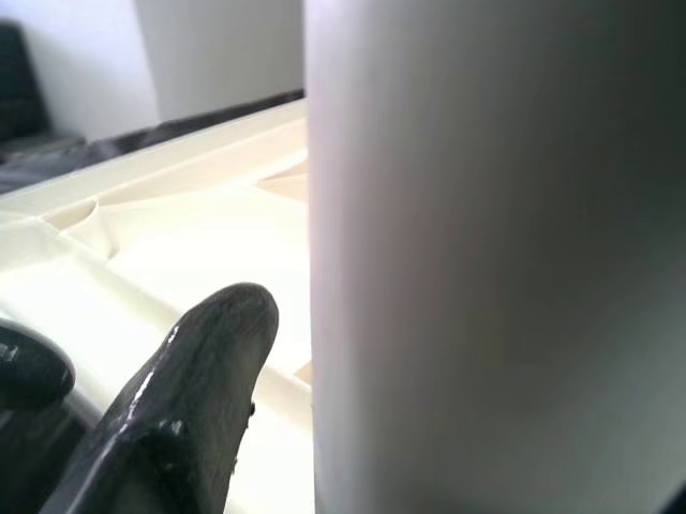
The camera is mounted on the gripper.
[request] Give me the range from the camera to pixel column 187, row 351. Answer in inches. Digits only.
[reply] 2.6
[request] closer one? pixel column 250, row 346 / pixel column 645, row 64
[reply] pixel column 645, row 64
[request] Pixel column 609, row 318 is how far from the camera, in inches? Digits only.
[reply] 2.1
[request] Pixel column 649, row 297 — depth, in inches? Digits only.
[reply] 2.1
[request] how far away is pixel column 622, row 148 from the camera in this shot
Answer in inches. Digits only.
[reply] 1.8
